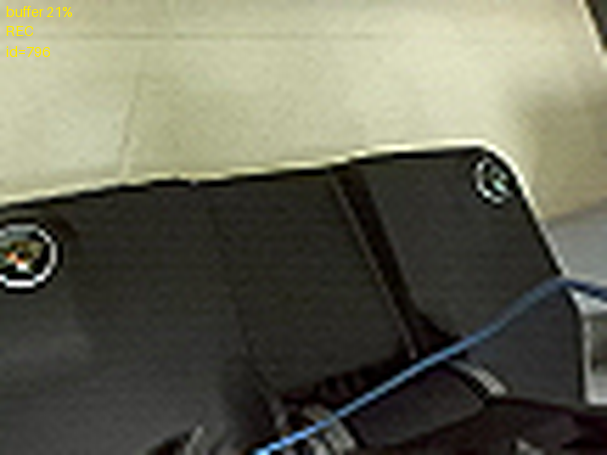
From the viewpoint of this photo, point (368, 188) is 584mm away.
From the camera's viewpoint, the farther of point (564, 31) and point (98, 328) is point (564, 31).
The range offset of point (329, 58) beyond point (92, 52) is 191mm.
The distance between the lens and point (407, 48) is 1069mm.
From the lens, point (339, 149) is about 942mm away.
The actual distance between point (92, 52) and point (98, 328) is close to 538mm.
